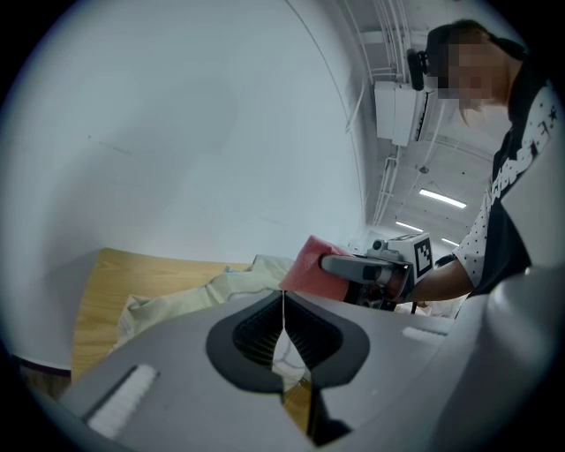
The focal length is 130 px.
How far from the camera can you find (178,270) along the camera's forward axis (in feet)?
1.04

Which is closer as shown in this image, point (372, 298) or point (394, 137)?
point (372, 298)

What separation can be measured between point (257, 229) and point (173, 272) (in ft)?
1.23

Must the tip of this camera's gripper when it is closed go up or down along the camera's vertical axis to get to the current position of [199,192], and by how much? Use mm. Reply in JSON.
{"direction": "up", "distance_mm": 155}

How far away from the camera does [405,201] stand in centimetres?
300.9

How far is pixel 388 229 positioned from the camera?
15.215 feet

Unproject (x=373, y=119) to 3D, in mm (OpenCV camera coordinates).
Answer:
(1472, -1695, 1548)

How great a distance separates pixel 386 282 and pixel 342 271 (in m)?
0.07

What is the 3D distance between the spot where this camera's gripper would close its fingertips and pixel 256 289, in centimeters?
12.0

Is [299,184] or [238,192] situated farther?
[299,184]

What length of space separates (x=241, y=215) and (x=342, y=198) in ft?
4.24

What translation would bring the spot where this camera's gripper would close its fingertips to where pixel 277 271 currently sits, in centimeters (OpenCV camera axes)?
(-1.7, 4.7, 16.8)

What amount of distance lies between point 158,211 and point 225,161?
0.842 feet

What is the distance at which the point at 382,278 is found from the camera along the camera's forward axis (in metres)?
0.15

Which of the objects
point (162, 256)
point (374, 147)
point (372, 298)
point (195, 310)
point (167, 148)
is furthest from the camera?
point (374, 147)

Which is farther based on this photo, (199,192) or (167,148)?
(199,192)

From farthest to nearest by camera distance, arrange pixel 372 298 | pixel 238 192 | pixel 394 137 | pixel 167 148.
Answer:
pixel 394 137 > pixel 238 192 > pixel 167 148 > pixel 372 298

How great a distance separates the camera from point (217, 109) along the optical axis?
0.31 meters

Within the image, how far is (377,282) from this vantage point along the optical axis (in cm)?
15.5

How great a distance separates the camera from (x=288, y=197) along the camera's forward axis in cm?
70.5

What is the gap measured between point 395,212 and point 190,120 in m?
5.42

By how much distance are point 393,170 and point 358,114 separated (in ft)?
4.79

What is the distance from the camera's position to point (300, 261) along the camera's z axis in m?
0.17

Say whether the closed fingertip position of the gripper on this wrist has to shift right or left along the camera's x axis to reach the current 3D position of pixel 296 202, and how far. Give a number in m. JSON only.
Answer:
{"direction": "right", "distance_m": 0.076}

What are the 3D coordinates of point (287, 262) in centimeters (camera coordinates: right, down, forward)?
(1.2, 8.6, 29.8)

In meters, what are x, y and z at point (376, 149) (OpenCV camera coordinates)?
(1.842, -1.475, 2.075)

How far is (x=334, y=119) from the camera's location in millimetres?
833
